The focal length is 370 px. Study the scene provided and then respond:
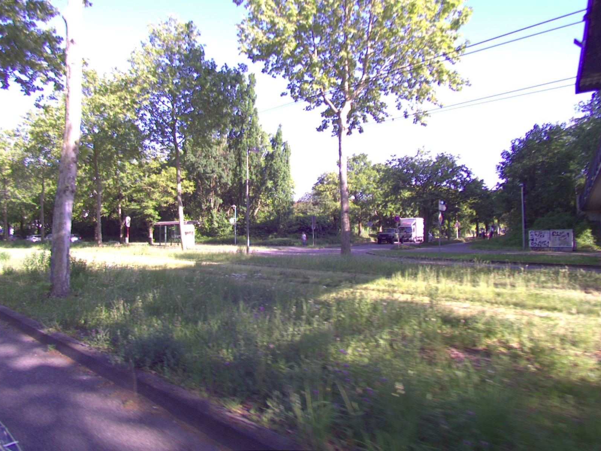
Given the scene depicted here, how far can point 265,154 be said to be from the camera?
56774 millimetres

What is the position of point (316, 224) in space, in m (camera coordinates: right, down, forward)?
(1.98, -0.13, 47.58)

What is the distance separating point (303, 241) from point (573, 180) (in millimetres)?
25492

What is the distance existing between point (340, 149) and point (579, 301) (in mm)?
11717

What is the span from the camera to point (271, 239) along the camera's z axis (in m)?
47.2

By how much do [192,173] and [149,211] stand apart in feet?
23.1

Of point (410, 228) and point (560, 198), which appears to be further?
point (410, 228)

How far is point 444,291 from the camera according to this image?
8195 mm

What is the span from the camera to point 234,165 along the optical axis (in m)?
46.0

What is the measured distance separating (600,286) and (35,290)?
13084 millimetres

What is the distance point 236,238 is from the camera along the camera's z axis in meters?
45.1

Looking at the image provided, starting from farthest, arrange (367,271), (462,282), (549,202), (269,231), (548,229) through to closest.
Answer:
(269,231) → (549,202) → (548,229) → (367,271) → (462,282)

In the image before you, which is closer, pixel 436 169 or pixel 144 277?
pixel 144 277

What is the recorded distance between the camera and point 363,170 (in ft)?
194

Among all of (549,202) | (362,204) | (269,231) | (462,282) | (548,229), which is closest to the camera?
(462,282)

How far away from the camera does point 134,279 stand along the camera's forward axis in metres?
8.88

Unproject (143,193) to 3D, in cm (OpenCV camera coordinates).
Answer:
(-2159, -426, 5029)

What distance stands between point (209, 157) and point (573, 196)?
37.9 m

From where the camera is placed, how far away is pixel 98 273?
9.50m

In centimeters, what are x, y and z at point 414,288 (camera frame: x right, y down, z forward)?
(253, 137, 858)

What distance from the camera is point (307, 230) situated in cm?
4764

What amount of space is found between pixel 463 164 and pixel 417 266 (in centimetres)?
3068

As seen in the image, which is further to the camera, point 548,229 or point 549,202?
point 549,202
